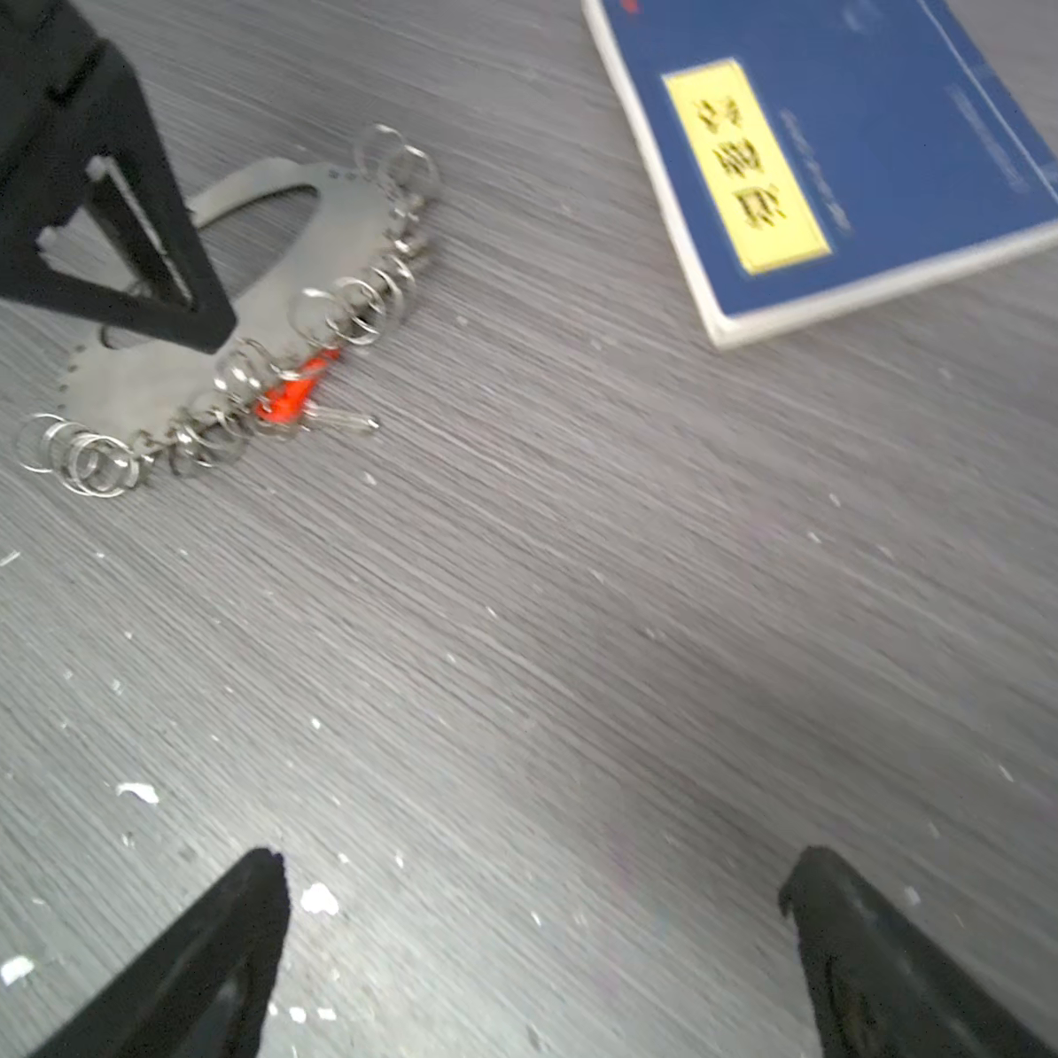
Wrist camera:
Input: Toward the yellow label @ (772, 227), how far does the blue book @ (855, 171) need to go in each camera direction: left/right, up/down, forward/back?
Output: left by 1.2 in, then down by 0.8 in, then back by 0.1 in
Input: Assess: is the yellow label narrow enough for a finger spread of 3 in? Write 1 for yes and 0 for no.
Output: 1
